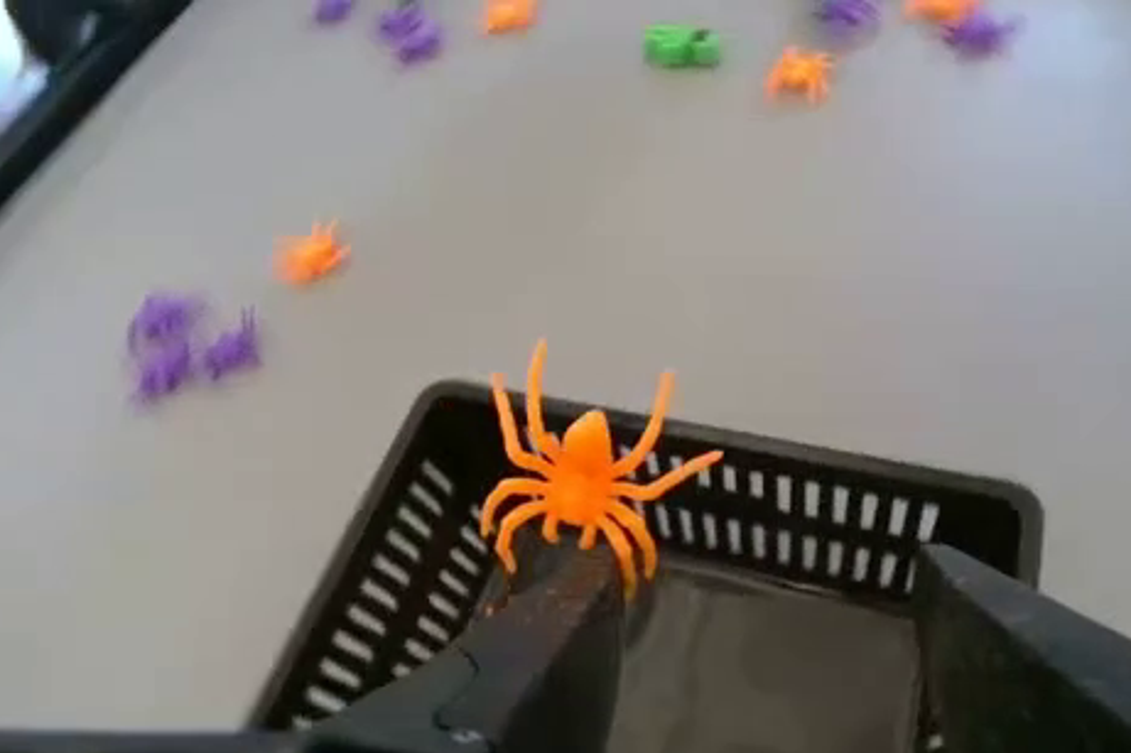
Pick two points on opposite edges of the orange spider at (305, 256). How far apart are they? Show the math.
Real span ≈ 2.7 cm
Edge pixels: (280, 270), (337, 241)
Apparent span = √((337 - 280)² + (270 - 241)²) = 64 px
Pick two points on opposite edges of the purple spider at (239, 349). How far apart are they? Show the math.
Real span ≈ 2.4 cm
Edge pixels: (211, 378), (256, 333)
Apparent span = √((256 - 211)² + (378 - 333)²) = 64 px
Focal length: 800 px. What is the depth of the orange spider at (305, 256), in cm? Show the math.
Depth = focal length · real span / apparent span = 800 · 2.7 / 64 = 33.8 cm
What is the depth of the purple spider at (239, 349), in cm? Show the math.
Depth = focal length · real span / apparent span = 800 · 2.4 / 64 = 30.0 cm
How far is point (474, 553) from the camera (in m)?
0.229
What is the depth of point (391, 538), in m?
0.218
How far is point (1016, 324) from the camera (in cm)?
26.7
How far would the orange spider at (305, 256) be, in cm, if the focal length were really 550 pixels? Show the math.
Depth = focal length · real span / apparent span = 550 · 2.7 / 64 = 23.2 cm
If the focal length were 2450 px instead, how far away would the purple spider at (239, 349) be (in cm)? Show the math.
Depth = focal length · real span / apparent span = 2450 · 2.4 / 64 = 91.9 cm
